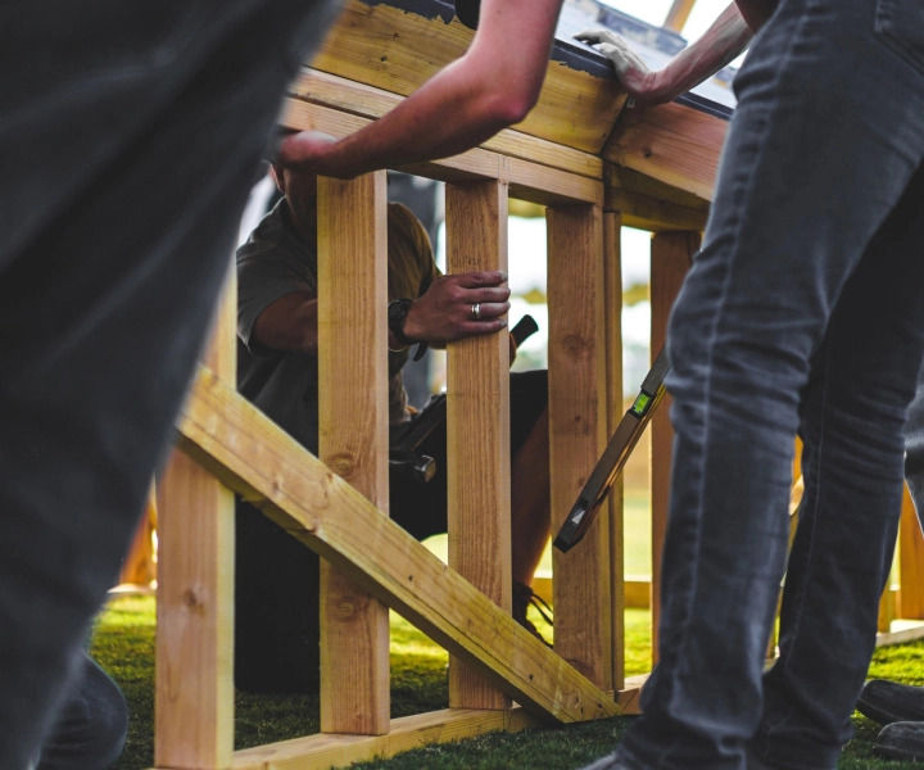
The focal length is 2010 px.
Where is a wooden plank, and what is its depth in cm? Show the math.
Location: (352, 440)
Opposite edges: (352, 182), (352, 729)
Size in pixels = 729 − 182 = 547 px
Real size ≈ 65.1 cm
Depth = focal length × real size ÷ size in pixels = 2010 × 65.1 ÷ 547 = 239.2 cm
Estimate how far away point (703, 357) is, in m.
1.897
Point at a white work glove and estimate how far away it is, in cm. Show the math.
Location: (621, 62)
Opposite edges: (590, 30), (651, 93)
Size in pixels = √((651 − 590)² + (93 − 30)²) = 88 px
Real size ≈ 12.0 cm
Depth = focal length × real size ÷ size in pixels = 2010 × 12.0 ÷ 88 = 274.1 cm
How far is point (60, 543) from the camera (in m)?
1.313
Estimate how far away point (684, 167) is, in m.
2.814
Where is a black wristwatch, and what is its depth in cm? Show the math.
Location: (399, 325)
Opposite edges: (393, 300), (417, 359)
Size in pixels = √((417 − 393)² + (359 − 300)²) = 64 px
Real size ≈ 8.8 cm
Depth = focal length × real size ÷ size in pixels = 2010 × 8.8 ÷ 64 = 276.4 cm
